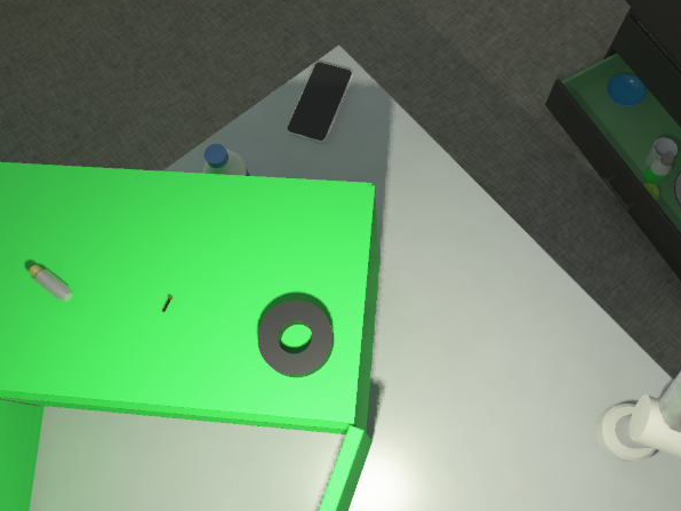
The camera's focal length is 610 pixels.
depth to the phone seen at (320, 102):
980 mm.
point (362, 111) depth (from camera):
978 mm.
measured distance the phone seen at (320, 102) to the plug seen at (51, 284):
529 mm.
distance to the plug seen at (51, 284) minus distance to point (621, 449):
-143 mm.
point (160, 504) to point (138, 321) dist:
335 mm.
